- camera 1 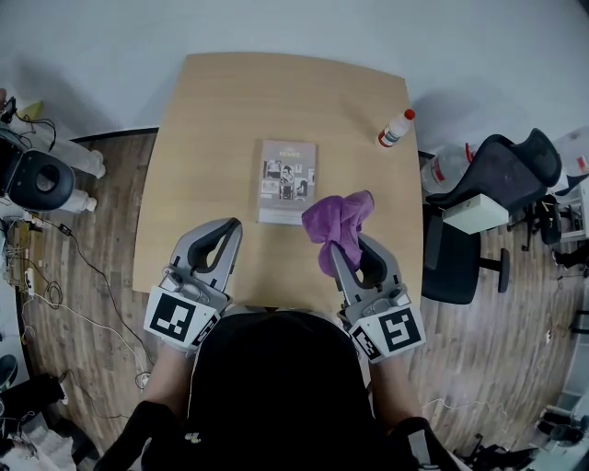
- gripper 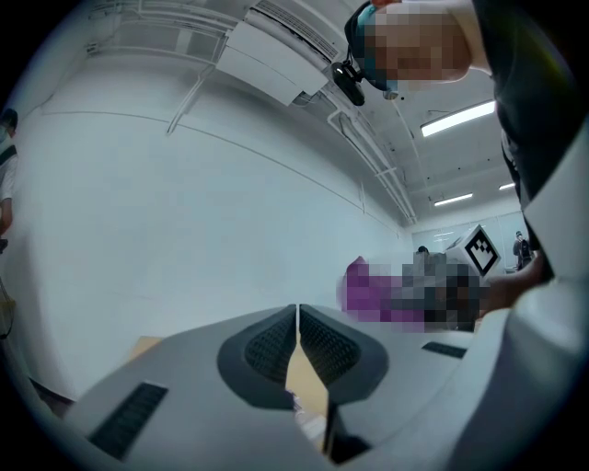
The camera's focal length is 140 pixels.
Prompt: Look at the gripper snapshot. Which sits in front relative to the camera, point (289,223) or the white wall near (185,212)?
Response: white wall near (185,212)

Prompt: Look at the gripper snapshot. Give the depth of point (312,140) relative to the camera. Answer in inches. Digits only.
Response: 62.7

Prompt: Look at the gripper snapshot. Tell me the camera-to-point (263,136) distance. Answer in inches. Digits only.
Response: 44.4

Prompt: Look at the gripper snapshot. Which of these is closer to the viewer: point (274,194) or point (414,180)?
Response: point (274,194)

